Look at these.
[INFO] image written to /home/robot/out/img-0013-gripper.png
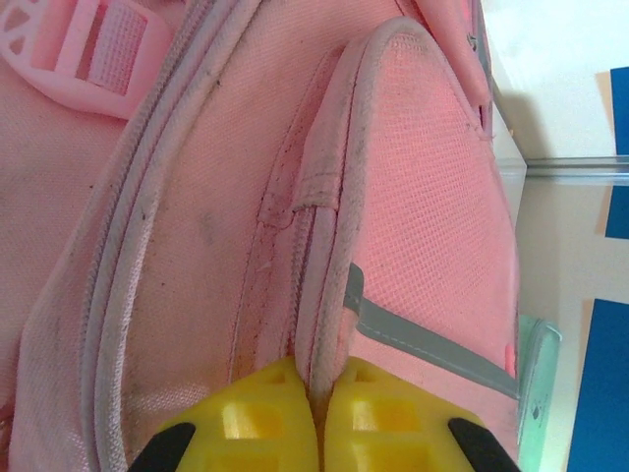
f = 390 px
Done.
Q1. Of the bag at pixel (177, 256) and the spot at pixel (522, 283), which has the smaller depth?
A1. The bag at pixel (177, 256).

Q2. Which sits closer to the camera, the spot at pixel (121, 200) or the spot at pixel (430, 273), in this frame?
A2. The spot at pixel (121, 200).

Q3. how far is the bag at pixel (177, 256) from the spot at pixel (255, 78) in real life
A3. Approx. 52 mm.

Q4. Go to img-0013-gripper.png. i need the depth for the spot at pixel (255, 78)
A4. Approx. 106 mm.

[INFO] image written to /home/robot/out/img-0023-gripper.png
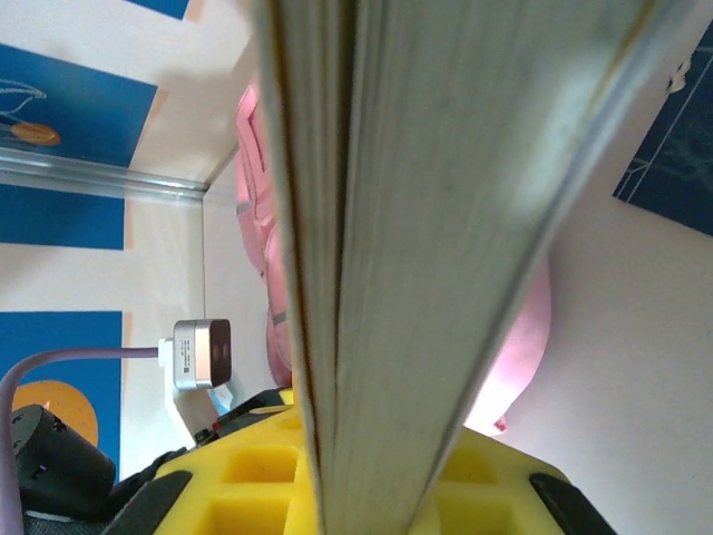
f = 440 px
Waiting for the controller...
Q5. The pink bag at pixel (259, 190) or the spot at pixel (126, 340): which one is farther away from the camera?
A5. The spot at pixel (126, 340).

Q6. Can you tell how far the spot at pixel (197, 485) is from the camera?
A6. Approx. 61 mm.

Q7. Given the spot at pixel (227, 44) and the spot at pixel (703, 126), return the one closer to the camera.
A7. The spot at pixel (703, 126).

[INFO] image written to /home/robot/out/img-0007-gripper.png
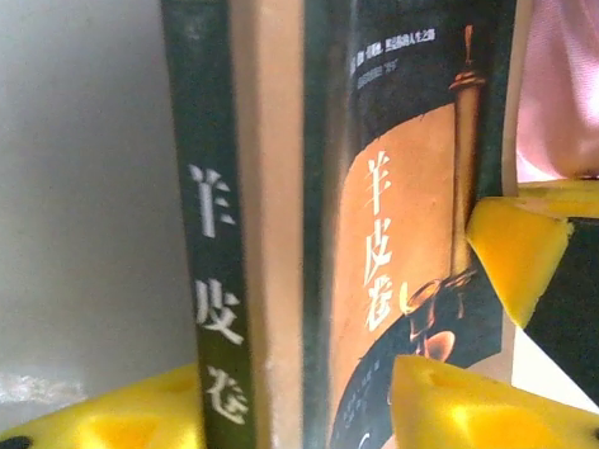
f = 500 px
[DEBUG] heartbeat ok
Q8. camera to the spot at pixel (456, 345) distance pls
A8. Approx. 173 mm.

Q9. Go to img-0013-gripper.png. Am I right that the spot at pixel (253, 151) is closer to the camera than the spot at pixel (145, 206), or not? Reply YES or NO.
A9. NO.

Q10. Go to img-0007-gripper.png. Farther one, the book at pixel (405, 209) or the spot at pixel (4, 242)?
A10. The book at pixel (405, 209).

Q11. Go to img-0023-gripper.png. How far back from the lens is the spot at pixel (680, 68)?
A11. Approx. 196 mm.

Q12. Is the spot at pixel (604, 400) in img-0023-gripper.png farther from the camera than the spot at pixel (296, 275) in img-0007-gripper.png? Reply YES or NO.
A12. YES.

